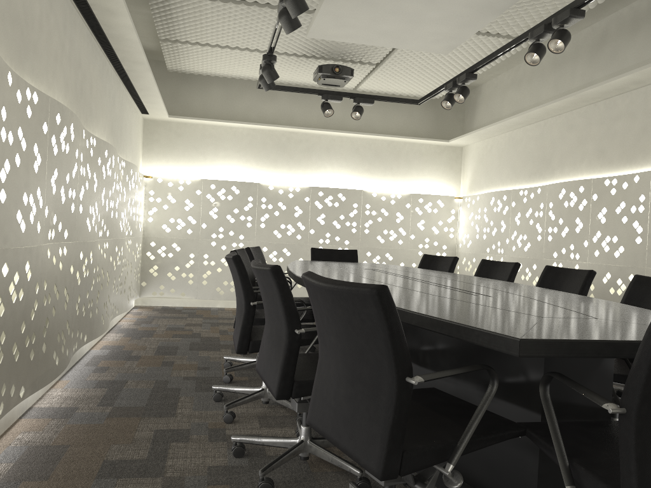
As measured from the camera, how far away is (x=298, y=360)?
2.14m

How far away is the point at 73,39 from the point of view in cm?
305

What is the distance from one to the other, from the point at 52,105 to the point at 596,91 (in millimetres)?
3632

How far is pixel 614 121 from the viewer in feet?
13.9

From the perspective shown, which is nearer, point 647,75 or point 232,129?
point 647,75

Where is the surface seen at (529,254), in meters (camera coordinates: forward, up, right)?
(5.12, -0.10, 1.85)

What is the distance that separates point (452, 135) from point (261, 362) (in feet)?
17.4

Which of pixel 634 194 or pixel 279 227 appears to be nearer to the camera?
pixel 634 194

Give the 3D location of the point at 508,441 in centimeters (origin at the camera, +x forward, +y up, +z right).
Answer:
(167, -59, 54)

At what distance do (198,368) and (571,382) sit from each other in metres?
2.63

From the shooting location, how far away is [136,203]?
539cm

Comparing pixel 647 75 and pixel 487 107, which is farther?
pixel 487 107

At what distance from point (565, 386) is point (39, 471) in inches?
68.3

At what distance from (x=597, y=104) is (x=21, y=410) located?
4.38 m

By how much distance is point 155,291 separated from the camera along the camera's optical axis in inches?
238

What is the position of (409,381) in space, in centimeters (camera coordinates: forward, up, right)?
(128, -31, 19)

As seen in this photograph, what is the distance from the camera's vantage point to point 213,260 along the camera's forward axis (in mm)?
6139

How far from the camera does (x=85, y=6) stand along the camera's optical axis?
302 cm

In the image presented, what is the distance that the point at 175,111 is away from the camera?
6.15 meters

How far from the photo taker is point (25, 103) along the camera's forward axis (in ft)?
7.26

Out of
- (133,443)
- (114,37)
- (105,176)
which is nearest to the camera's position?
(133,443)

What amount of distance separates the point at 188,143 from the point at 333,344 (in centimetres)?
513

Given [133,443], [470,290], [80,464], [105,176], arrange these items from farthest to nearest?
[105,176] → [470,290] → [133,443] → [80,464]
